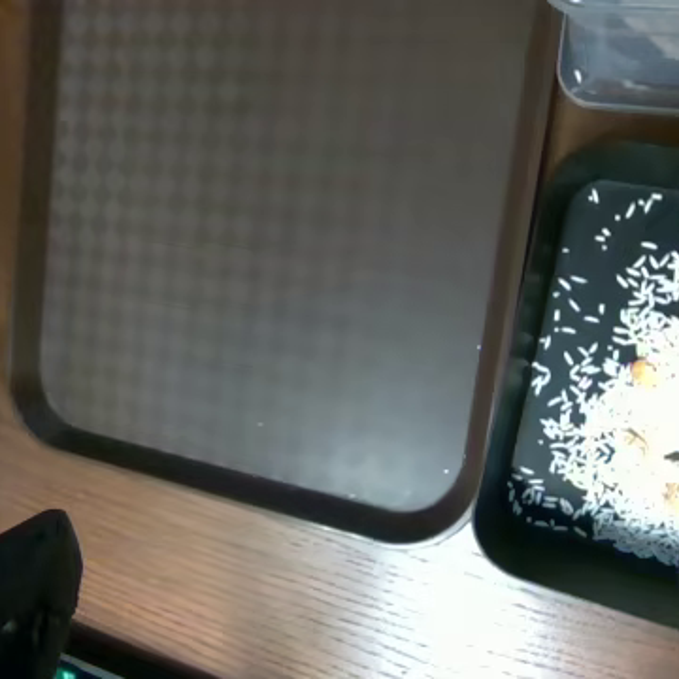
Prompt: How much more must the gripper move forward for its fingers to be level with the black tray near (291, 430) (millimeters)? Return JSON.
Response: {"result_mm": 208}

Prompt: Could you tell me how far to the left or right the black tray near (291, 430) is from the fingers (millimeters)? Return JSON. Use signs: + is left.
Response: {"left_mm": 43}

